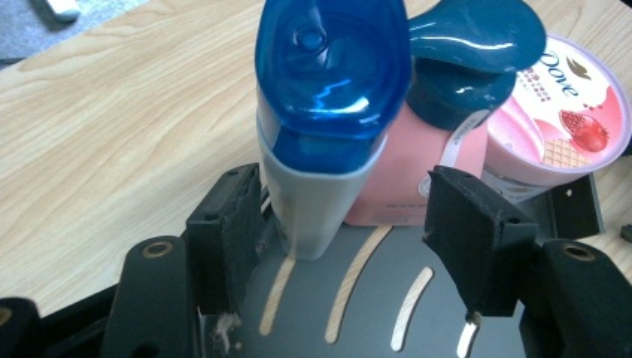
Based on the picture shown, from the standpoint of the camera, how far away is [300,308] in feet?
0.662

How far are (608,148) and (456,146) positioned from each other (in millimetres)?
111

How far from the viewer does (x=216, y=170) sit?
23.2 cm

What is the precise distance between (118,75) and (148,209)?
0.119m

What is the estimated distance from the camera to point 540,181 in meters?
0.179

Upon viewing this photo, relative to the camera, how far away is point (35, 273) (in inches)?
7.87

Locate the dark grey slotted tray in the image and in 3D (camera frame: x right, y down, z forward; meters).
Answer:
[298, 319], at (-0.011, 0.086, 0.199)

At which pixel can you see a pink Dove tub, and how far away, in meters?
(559, 112), 0.179 meters

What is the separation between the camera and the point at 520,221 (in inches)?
2.84

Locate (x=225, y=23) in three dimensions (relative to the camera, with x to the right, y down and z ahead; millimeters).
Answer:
(-79, -137, 283)

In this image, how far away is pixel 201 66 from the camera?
0.868 feet

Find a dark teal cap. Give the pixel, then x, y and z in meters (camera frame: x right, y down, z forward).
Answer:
[458, 91], at (0.048, -0.029, 0.108)

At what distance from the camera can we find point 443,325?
0.203 metres

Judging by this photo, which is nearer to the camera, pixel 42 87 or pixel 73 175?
pixel 73 175

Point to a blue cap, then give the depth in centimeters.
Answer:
(331, 84), 8.3 centimeters

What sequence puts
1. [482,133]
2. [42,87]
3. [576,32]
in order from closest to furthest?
[482,133] → [42,87] → [576,32]

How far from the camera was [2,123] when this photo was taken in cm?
23.6

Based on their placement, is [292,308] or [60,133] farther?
[60,133]

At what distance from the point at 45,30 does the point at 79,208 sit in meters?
1.159

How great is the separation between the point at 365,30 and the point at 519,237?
62mm

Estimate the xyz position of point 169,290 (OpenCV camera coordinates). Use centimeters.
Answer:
(-2.7, 2.0, 5.9)
